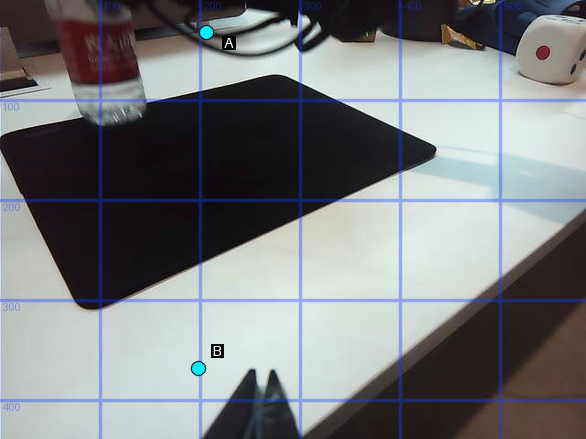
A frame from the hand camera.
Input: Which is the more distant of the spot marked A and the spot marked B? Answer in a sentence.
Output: Out of the spot marked A and the spot marked B, the one further from the camera is the spot marked A.
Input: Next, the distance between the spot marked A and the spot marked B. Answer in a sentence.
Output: Between the spot marked A and the spot marked B, the distance is 65.6 cm.
